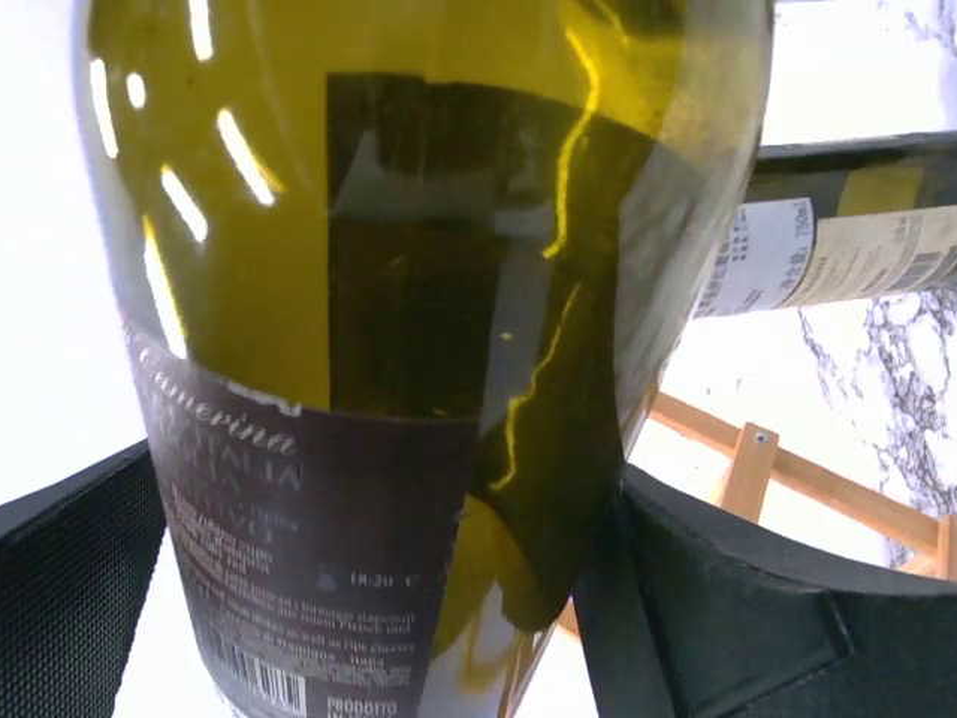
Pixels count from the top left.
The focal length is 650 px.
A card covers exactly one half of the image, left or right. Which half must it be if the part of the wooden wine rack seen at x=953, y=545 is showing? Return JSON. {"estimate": "left"}
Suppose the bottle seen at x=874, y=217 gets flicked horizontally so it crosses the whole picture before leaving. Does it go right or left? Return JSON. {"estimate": "left"}
